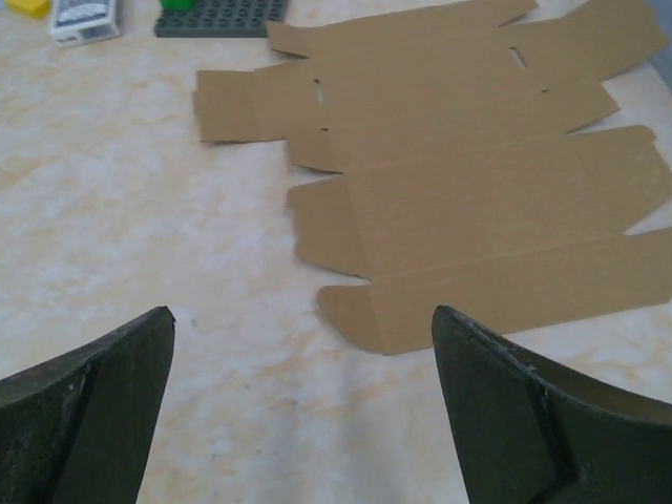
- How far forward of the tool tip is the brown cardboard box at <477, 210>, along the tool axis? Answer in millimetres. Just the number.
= 146
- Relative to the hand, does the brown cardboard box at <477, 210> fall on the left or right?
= right
